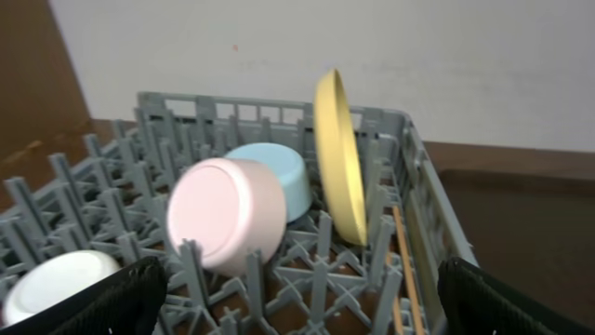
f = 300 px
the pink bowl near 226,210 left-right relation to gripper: Left.
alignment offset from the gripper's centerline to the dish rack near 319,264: Right: 1.6 cm, down: 9.7 cm.
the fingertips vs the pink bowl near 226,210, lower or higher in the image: Lower.
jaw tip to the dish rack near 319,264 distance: 14.4 cm.
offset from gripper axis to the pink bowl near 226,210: Left: 6.3 cm, down: 7.6 cm.
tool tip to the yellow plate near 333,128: 16.1 cm.
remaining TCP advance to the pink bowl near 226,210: 14.9 cm.
